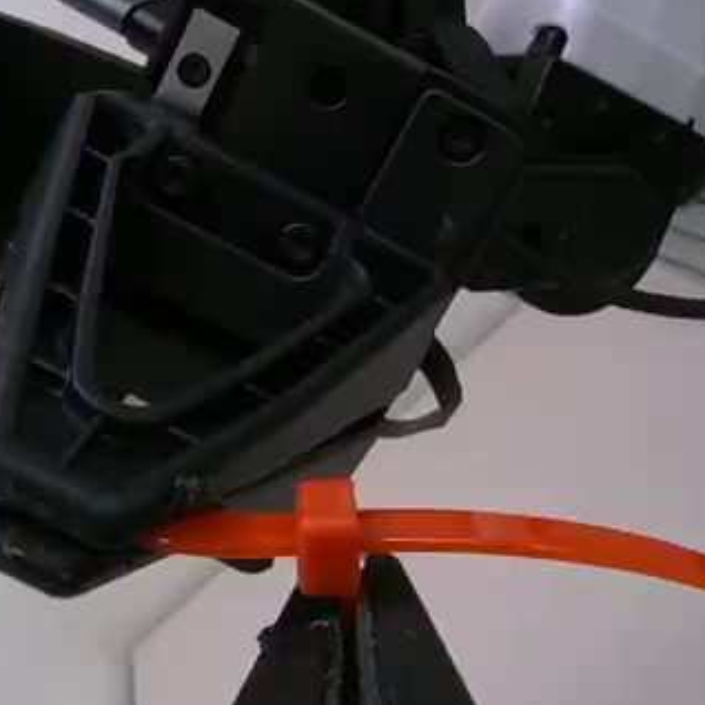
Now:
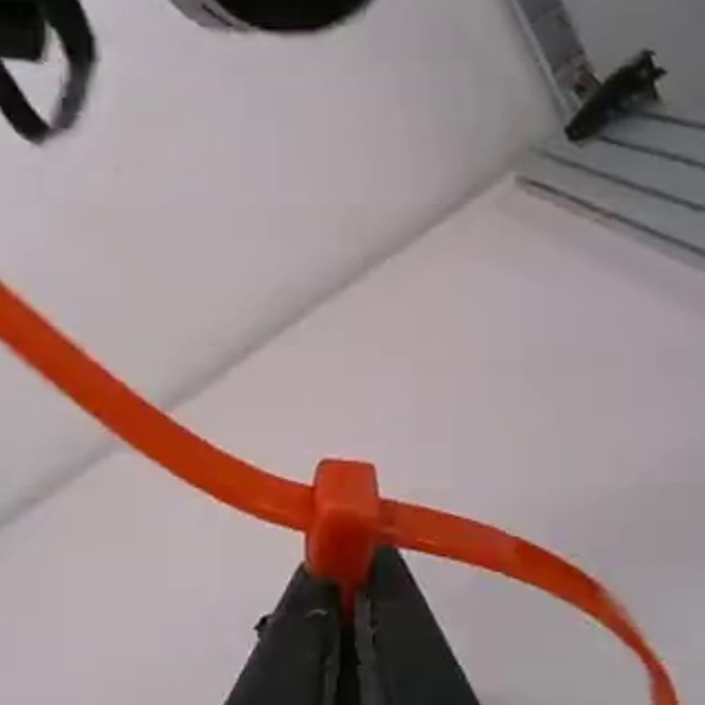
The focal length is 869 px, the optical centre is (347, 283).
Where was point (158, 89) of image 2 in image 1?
hidden
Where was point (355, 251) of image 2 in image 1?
[468, 328]
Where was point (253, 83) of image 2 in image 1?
hidden
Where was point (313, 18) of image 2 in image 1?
moved
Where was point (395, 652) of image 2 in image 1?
on the gripper
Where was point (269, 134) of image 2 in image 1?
hidden
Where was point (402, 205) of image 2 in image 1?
hidden
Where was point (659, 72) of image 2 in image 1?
out of view
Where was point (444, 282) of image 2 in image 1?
[565, 357]
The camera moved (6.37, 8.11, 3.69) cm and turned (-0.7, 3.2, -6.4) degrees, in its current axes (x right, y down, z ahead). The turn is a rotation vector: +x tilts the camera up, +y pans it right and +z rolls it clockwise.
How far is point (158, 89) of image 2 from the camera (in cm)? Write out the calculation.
Match in image 1: hidden, so can't triangulate
Estimated depth ~ 79.6 cm
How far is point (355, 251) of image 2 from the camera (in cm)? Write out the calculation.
Match in image 1: (468, 328)
Lens distortion: small
Without the rotation = (468, 328) rotated by (0.7, -3.2, 6.4) degrees = (414, 328)
Parallax in y = 328 - 251 = 77 px
Pixels from centre = 328 - 283 = 45 px
Depth = (focal length * move down - pixels from centre * move ahead) / parallax = (869 * 8.11 - 45 * 3.69) / 77 = (7047.59 - 166.05) / 77 = 6881.54 / 77 = 89.4 cm
